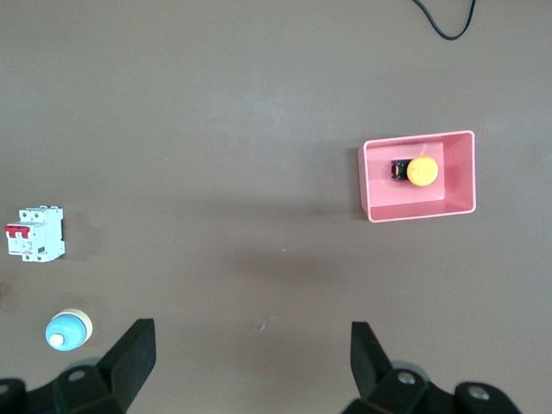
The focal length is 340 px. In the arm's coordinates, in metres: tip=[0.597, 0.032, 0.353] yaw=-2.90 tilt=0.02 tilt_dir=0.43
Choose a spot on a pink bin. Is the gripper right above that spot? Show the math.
Pink bin: pixel (458, 185)
Spot straight below the gripper: (274, 219)
Gap right in the picture ≈ 0.266 m
Gap up in the picture ≈ 0.052 m
Picture right, in the arm's axes = (cos(yaw), sin(yaw)) = (cos(-2.90), sin(-2.90)) = (-0.971, -0.239)
Picture up, in the arm's axes = (-sin(yaw), cos(yaw)) = (0.239, -0.971)
Move = gap right * picture right + gap up * picture up = 0.266 * (-0.971, -0.239) + 0.052 * (0.239, -0.971) = (-0.246, -0.114) m
New position = tip + move = (0.597, 0.032) + (-0.246, -0.114) = (0.351, -0.082) m
Length of the move = sqrt((-0.246)^2 + (-0.114)^2) = 0.271 m
Lined up (within 0.02 m)? 0.271 >= 0.02, so no
